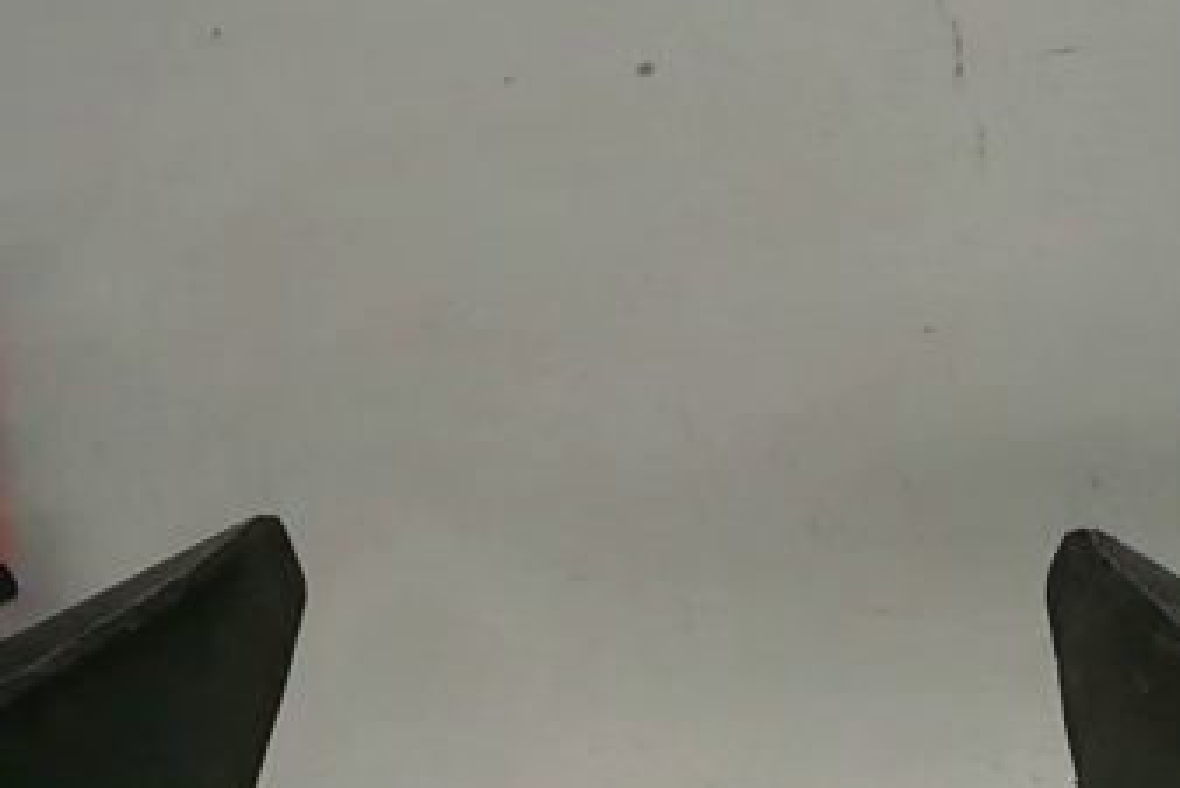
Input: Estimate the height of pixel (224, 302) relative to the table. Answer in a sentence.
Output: Its height is 0.000 metres.
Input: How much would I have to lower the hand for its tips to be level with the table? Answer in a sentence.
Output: I'd estimate 0.245 metres.
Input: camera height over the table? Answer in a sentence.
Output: The camera is at 0.380 metres.
